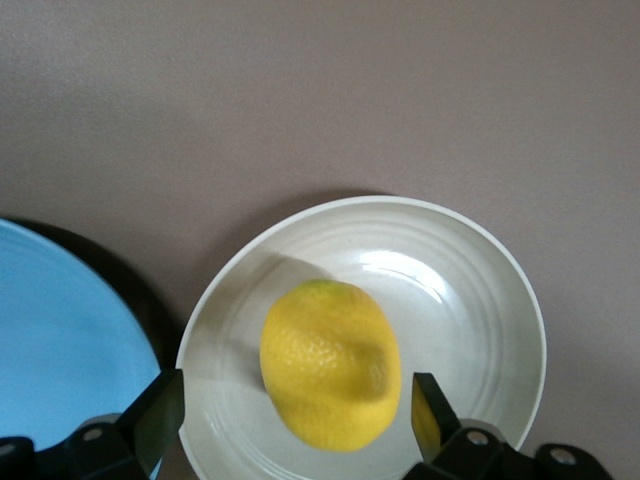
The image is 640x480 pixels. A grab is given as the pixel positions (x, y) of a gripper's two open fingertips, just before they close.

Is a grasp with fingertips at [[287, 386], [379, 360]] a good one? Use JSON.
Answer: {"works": false, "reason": "too_narrow"}

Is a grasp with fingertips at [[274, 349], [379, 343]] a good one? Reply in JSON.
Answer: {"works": false, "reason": "too_narrow"}

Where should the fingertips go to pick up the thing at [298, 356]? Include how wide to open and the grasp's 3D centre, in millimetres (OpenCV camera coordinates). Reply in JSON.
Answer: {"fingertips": [[239, 381], [414, 325]], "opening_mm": 83, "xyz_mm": [2, 49, 175]}

